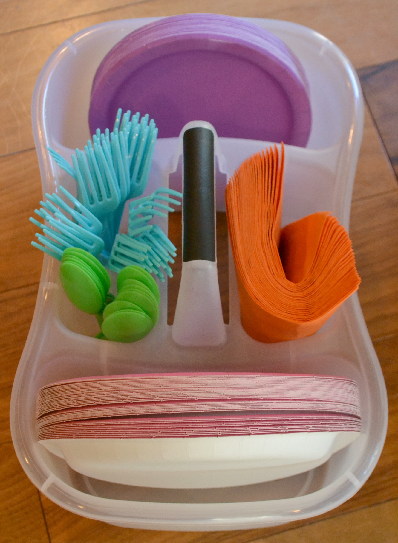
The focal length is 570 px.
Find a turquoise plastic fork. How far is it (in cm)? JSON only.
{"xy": [112, 169], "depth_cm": 41.2}
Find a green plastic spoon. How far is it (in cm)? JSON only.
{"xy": [126, 326], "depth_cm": 38.9}
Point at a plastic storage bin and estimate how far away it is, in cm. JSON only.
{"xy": [159, 349], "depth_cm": 42.3}
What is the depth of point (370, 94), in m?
0.604
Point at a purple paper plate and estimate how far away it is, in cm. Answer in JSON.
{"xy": [206, 80], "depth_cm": 48.5}
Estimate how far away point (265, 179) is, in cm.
39.5
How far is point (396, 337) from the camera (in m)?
0.524
